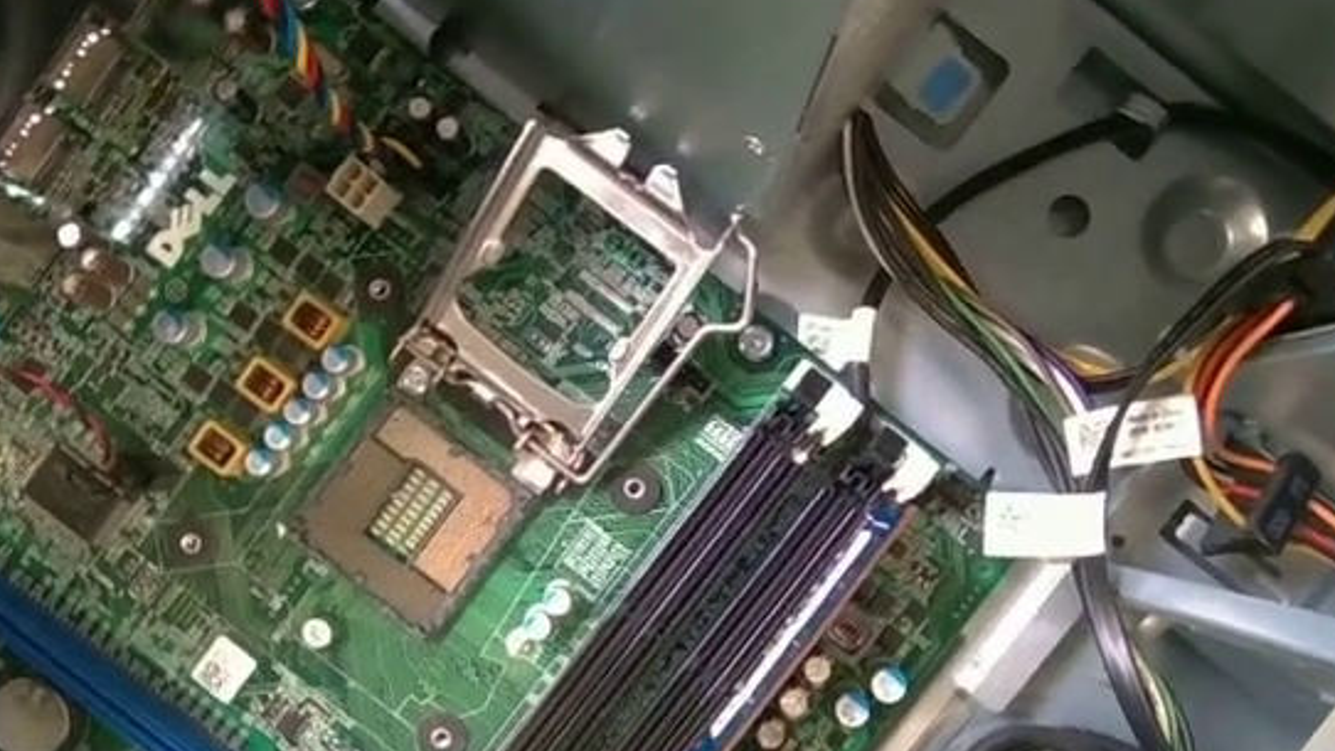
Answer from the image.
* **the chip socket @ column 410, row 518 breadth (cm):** 3.9
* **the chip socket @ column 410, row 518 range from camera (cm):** 22.8
